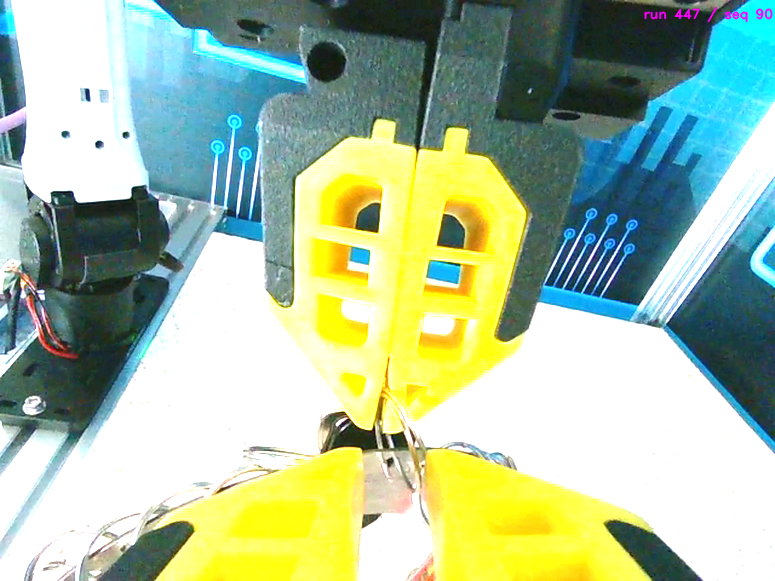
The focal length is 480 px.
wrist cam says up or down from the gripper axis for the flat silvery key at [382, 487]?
down
